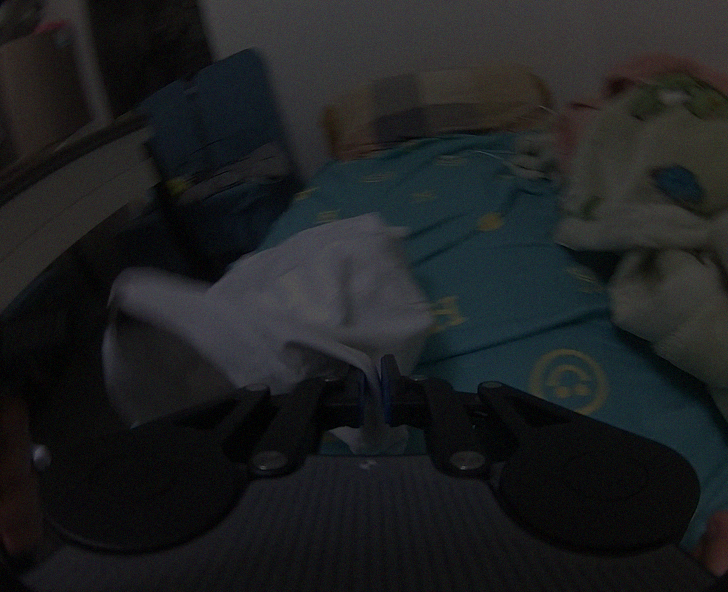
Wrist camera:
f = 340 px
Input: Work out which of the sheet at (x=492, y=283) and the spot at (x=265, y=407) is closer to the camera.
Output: The spot at (x=265, y=407).
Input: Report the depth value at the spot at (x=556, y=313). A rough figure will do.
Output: 31 cm.
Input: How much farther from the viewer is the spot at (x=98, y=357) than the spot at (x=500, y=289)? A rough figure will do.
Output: 81 cm.
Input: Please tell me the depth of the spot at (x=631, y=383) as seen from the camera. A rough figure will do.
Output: 23 cm.
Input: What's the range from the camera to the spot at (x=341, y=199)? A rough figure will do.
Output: 70 cm.
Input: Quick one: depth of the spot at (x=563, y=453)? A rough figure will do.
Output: 5 cm.
